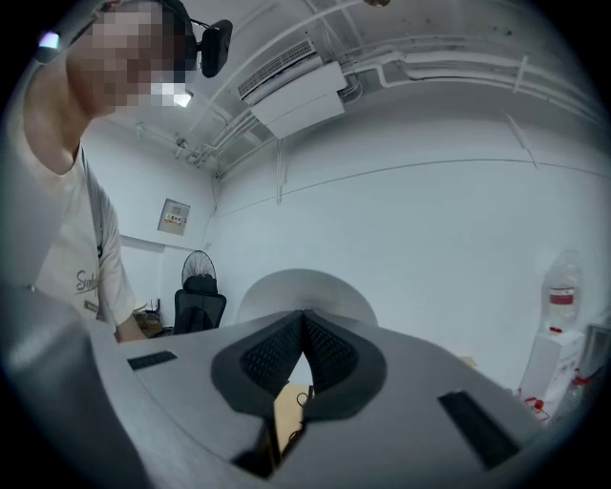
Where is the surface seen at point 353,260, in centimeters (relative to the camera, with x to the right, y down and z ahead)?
(34.6, 13.9, 103.9)

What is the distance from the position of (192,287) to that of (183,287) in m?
0.086

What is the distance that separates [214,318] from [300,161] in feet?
6.113

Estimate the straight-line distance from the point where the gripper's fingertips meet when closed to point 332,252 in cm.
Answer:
105.1

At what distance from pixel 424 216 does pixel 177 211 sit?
3266mm

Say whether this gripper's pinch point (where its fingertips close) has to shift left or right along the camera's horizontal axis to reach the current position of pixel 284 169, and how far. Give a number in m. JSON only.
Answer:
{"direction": "left", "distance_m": 0.268}

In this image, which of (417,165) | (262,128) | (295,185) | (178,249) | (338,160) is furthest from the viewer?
(178,249)

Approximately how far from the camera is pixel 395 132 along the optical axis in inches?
40.68

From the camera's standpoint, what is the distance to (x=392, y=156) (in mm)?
1019

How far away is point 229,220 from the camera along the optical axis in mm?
2086

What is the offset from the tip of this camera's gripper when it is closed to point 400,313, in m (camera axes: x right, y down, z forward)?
(0.622, 0.423, 0.690)

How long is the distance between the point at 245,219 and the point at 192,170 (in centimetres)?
171.0

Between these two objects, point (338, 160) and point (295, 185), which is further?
point (295, 185)

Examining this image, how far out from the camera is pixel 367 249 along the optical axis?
100.4 centimetres

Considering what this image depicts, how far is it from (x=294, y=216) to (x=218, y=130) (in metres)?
1.921

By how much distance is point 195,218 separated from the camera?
2232mm

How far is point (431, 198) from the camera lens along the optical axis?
0.819 metres

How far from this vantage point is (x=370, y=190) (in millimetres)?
1070

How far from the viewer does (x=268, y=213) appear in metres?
1.628

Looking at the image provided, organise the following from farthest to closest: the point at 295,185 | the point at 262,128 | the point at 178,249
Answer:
the point at 178,249, the point at 262,128, the point at 295,185

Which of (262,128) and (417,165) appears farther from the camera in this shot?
(262,128)

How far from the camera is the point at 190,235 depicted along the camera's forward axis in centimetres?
215.8

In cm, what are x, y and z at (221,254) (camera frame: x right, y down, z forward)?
(-129.6, 19.7, 200.5)

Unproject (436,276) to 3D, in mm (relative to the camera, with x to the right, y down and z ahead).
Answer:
(828, 223, 725)

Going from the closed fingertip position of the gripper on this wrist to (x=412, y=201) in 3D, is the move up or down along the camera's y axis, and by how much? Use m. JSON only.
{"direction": "up", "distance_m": 0.347}

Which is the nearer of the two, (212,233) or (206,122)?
(206,122)

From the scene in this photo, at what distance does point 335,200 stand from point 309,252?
51.1cm
